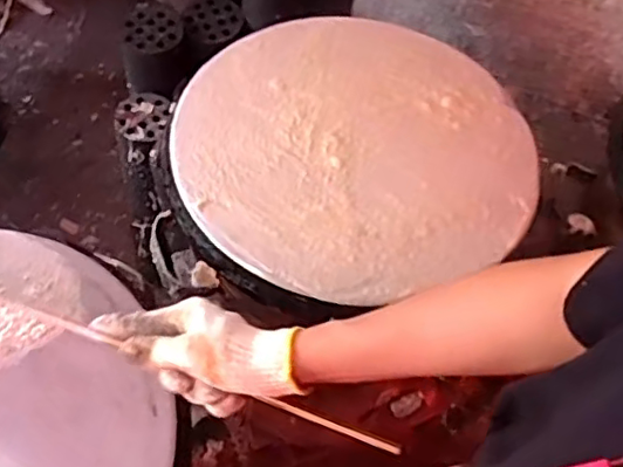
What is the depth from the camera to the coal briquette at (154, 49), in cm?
110.1
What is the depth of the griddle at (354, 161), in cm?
71.3
